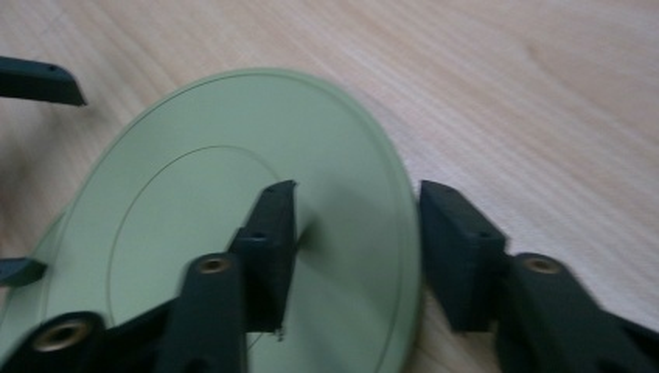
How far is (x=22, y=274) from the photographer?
13.6 cm

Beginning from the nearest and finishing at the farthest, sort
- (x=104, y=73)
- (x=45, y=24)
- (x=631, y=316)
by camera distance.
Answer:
1. (x=631, y=316)
2. (x=104, y=73)
3. (x=45, y=24)

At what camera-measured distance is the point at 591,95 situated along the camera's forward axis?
0.358ft

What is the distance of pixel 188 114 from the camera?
144 mm

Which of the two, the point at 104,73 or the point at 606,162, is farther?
the point at 104,73

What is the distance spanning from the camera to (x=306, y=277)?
0.310 ft

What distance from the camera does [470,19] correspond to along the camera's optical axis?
133 millimetres

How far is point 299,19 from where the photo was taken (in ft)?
0.54

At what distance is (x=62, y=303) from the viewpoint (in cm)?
12.8

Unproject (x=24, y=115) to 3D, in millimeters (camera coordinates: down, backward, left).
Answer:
(-47, -226, 205)

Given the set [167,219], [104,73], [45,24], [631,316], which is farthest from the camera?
[45,24]

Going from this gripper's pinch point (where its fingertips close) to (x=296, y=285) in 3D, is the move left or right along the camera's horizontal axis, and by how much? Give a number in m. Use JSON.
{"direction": "left", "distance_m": 0.018}

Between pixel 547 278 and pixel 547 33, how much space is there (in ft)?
0.33

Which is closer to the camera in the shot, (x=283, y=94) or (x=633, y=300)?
(x=633, y=300)

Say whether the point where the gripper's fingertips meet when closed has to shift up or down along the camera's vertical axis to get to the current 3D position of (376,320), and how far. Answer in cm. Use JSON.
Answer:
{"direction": "down", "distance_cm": 2.7}

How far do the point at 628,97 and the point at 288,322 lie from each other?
0.408ft

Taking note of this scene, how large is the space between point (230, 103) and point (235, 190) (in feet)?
0.13

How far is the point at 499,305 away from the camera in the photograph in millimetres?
69

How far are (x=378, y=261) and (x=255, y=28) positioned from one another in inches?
5.58

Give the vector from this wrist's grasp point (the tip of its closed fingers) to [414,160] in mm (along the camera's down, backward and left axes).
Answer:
(-16, -10, -22)

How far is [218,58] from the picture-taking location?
17.7 centimetres

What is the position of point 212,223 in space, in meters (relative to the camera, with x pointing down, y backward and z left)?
(0.013, -0.115, 0.040)

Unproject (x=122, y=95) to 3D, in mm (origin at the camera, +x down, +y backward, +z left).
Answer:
(-53, -196, 121)

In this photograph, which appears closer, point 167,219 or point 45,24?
point 167,219

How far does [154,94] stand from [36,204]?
9.3cm

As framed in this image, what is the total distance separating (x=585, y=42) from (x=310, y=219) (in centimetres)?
11.2

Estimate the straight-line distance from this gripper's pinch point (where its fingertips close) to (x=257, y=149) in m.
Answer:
0.04
